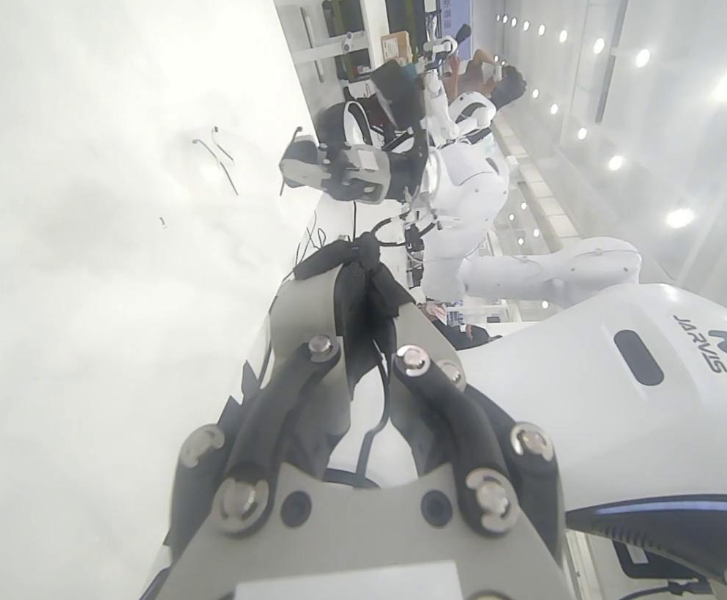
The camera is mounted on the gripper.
the spot at <403, 126> camera depth - 30 cm
the spot at <387, 183> distance from viewpoint - 36 cm
lens-to-spot at <569, 92> distance - 492 cm
sensor-to-spot at <670, 236> distance - 394 cm
3D dist the spot at <670, 236> to the spot at <392, 552> - 556 cm
